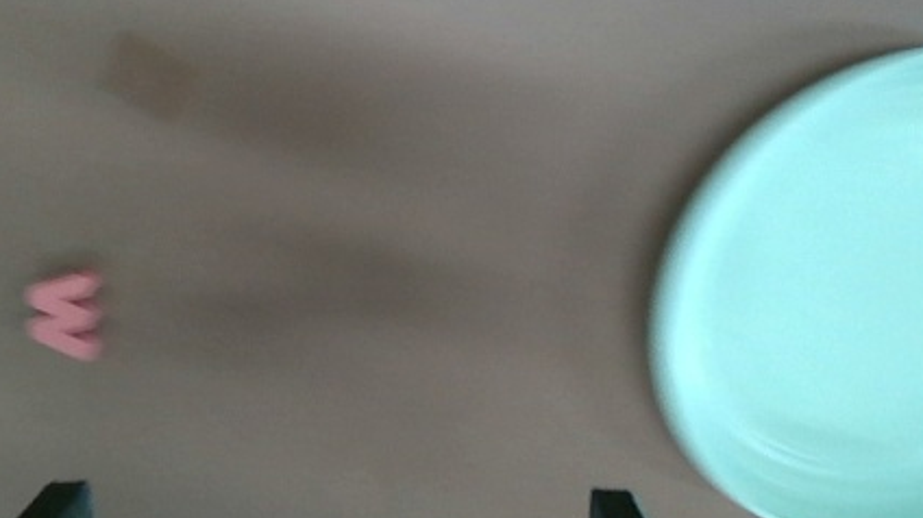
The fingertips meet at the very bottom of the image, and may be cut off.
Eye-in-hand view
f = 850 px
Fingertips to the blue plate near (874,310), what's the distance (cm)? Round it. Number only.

25

